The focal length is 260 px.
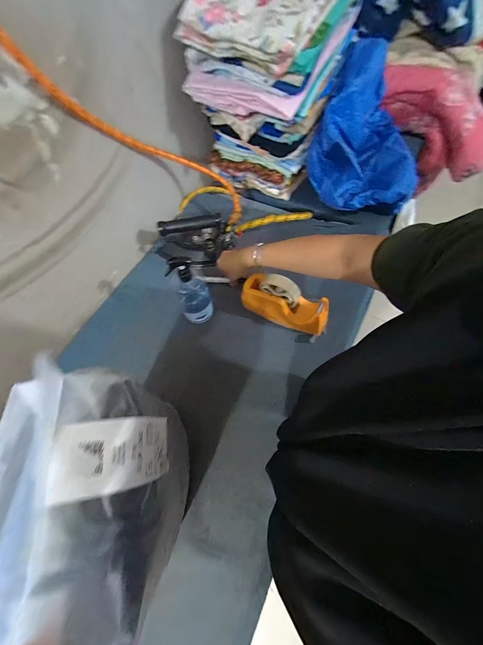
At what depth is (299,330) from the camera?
0.582 meters

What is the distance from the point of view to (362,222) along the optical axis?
762mm

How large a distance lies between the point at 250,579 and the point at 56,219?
2.380 ft

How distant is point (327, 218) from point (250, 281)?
1.260 feet

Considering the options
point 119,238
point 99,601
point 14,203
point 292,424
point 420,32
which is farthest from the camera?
point 420,32

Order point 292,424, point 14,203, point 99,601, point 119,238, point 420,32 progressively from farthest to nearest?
point 420,32 → point 119,238 → point 14,203 → point 292,424 → point 99,601

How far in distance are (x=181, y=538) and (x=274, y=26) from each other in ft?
2.917

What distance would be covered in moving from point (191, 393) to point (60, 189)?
466mm

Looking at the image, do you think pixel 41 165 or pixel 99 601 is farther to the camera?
pixel 41 165

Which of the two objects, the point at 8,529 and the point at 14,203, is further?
the point at 14,203

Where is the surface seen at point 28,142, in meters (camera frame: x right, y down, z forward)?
(-0.331, -0.279, 0.398)

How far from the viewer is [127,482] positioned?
0.215m

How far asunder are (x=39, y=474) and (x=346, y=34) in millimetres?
1005

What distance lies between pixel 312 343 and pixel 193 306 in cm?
28.6

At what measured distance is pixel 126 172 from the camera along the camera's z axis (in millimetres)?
579

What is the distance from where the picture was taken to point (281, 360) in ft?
1.875

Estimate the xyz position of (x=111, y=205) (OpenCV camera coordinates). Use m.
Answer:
(-0.297, -0.267, 0.589)

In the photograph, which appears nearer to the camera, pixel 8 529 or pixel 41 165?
pixel 8 529

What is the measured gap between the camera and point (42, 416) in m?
0.217

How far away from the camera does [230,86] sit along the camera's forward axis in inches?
21.40

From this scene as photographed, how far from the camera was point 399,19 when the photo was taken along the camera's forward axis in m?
0.774

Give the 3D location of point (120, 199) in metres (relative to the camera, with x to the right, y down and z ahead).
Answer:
(-0.283, -0.288, 0.599)

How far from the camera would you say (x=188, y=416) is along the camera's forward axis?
20.96 inches
